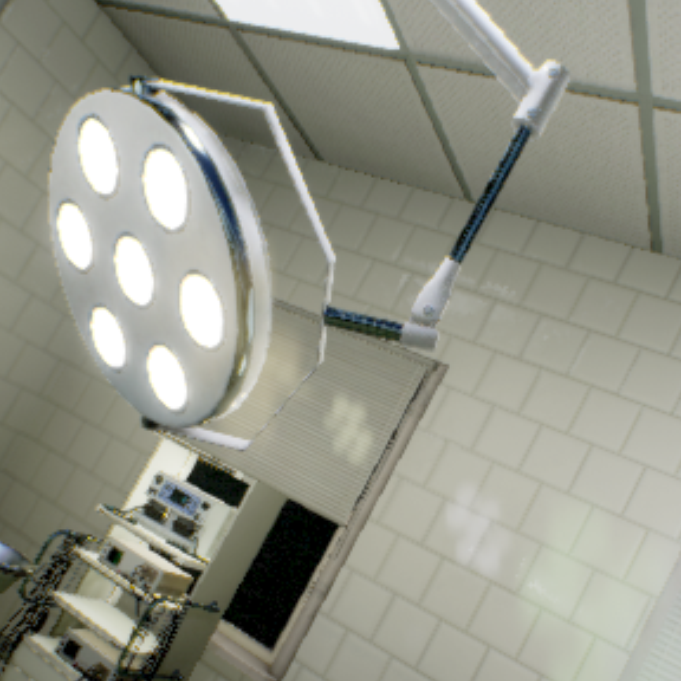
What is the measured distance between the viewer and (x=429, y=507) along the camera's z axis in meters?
3.44

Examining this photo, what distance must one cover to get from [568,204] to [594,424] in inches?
40.2

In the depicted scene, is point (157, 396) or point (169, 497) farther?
point (169, 497)

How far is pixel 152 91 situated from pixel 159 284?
317mm

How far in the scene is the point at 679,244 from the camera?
3.33 m

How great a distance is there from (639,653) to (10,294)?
372 centimetres

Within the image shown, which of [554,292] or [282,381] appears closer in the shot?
[554,292]

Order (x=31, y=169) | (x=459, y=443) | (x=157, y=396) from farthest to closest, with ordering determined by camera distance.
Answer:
(x=31, y=169) → (x=459, y=443) → (x=157, y=396)

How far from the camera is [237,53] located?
4032mm

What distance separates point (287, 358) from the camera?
410cm

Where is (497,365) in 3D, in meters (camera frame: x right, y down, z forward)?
(0.77, 0.14, 3.61)

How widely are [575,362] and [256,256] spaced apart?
8.13 ft

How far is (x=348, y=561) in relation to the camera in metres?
3.48

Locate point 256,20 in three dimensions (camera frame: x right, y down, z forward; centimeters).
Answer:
(-34, -135, 367)

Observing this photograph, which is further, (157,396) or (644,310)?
(644,310)

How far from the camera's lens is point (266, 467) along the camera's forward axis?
386cm

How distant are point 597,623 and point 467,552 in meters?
0.64

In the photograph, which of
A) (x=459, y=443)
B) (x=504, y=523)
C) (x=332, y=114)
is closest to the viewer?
(x=504, y=523)

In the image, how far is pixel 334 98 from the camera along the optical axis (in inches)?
153

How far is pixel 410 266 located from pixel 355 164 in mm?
706

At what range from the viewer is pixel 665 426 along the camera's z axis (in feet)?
10.3

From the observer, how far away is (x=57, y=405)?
4725 millimetres

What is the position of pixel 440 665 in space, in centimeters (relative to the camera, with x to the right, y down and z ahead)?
(44, 142, 308)
